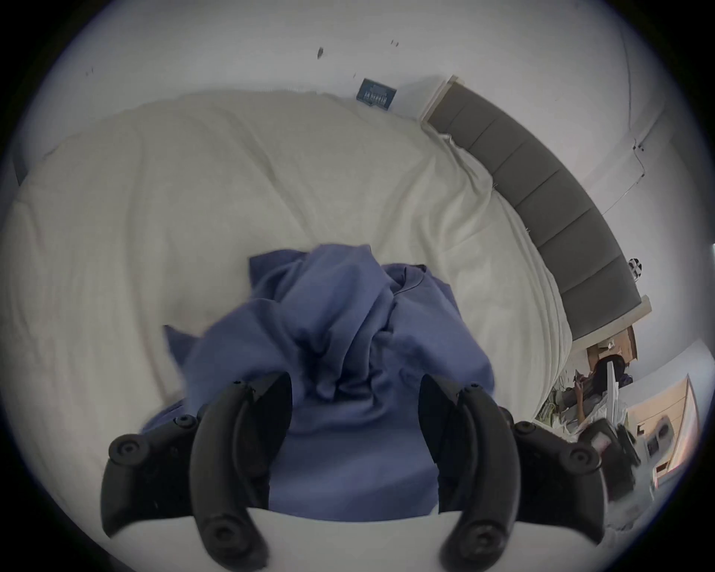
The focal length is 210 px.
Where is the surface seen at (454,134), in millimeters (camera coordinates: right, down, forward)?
(412, -651, 684)

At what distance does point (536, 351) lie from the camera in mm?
337

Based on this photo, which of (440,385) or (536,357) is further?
(536,357)

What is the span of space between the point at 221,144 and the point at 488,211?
0.63 meters

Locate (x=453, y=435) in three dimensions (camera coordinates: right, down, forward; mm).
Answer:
(39, 60, 66)

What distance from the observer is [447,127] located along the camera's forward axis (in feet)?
2.31

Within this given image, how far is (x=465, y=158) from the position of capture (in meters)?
0.60

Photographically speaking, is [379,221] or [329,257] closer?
[329,257]

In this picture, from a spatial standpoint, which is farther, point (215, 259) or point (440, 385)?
point (215, 259)

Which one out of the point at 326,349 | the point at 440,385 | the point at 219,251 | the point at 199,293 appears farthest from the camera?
the point at 219,251

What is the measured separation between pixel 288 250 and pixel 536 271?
639 mm

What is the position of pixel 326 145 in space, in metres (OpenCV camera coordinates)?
(-0.062, -0.276, 0.351)

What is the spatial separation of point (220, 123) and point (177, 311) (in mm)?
399

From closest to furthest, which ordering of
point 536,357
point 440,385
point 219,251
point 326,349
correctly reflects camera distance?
point 440,385 → point 326,349 → point 219,251 → point 536,357

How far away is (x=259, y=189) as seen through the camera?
24.2 cm

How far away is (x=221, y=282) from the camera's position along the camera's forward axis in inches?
7.00

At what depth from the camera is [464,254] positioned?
1.177ft

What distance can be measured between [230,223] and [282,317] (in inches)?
5.76

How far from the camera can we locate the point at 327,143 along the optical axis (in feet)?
1.17

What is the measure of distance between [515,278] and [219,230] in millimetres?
571

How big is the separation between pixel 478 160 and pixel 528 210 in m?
0.28

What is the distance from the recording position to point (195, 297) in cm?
16.1

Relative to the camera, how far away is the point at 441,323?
14.1 centimetres
